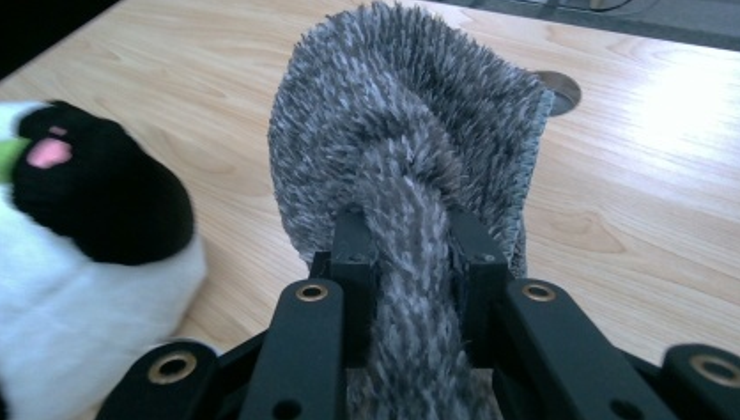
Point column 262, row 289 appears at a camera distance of 234 mm.
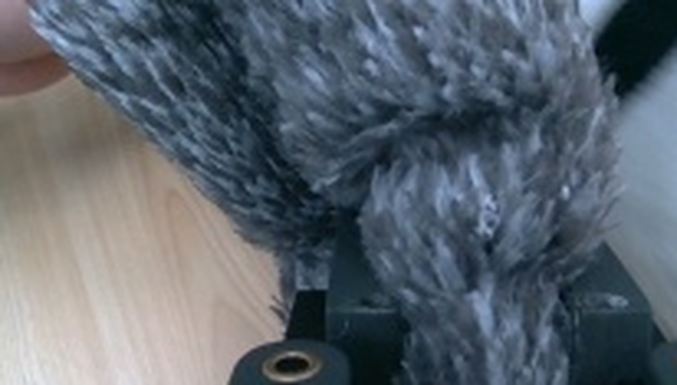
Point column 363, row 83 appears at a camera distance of 81 mm.
